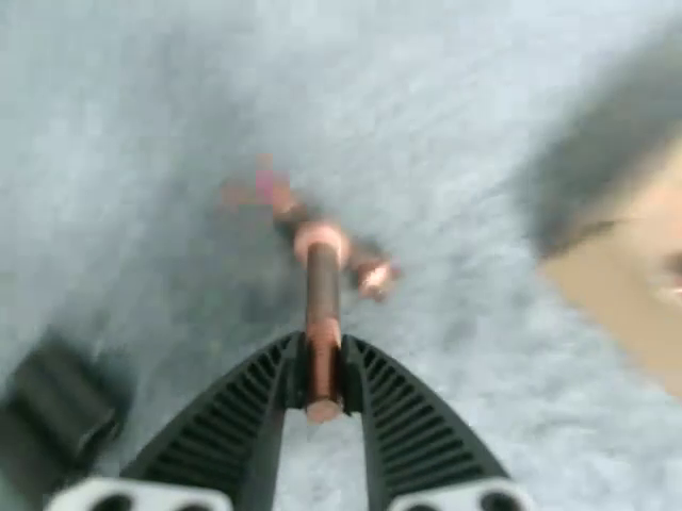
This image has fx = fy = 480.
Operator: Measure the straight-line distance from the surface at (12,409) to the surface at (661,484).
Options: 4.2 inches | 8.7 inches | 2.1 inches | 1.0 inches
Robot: 8.7 inches
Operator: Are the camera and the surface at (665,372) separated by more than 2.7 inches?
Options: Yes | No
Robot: Yes
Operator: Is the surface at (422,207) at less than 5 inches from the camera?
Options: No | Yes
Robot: No
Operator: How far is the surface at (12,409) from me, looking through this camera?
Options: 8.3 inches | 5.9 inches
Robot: 5.9 inches
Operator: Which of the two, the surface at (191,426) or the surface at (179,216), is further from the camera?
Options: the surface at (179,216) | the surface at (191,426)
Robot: the surface at (179,216)
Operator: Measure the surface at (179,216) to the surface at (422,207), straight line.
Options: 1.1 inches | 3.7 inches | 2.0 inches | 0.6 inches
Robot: 3.7 inches
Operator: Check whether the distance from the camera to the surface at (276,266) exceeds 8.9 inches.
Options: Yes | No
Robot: No
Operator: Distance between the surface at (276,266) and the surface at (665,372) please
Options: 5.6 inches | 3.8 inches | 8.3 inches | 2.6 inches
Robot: 5.6 inches
